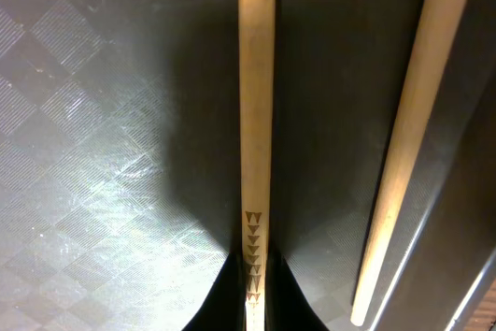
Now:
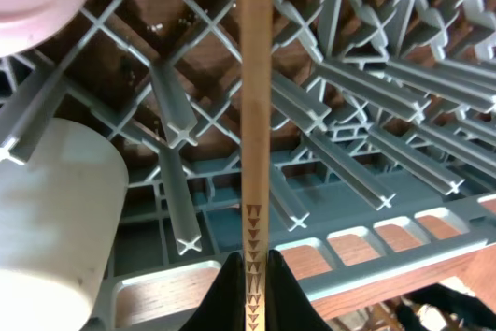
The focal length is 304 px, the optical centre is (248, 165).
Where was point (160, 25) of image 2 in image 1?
out of view
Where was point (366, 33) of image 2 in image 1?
out of view
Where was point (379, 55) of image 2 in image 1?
out of view
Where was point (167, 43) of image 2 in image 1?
out of view
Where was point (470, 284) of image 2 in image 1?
out of view
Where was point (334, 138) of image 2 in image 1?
out of view
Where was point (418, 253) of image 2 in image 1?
out of view
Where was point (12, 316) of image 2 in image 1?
out of view
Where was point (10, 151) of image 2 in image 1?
out of view
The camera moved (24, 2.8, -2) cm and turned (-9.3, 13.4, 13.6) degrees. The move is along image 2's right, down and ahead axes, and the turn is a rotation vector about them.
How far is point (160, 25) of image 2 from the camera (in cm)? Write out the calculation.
Same point in image 1: out of view, so can't triangulate
Depth ≈ 16.3 cm
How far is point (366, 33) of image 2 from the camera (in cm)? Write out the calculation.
Same point in image 1: out of view, so can't triangulate
Depth ≈ 18.9 cm
